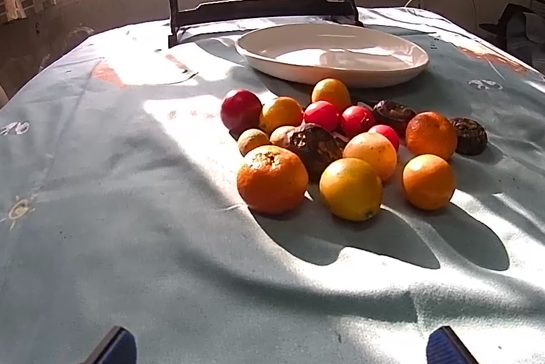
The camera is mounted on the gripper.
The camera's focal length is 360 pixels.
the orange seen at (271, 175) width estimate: 1.7 in
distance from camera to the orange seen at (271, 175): 8.5 in
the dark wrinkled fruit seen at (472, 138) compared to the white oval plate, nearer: the dark wrinkled fruit
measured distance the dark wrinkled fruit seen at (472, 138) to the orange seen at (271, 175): 7.7 in
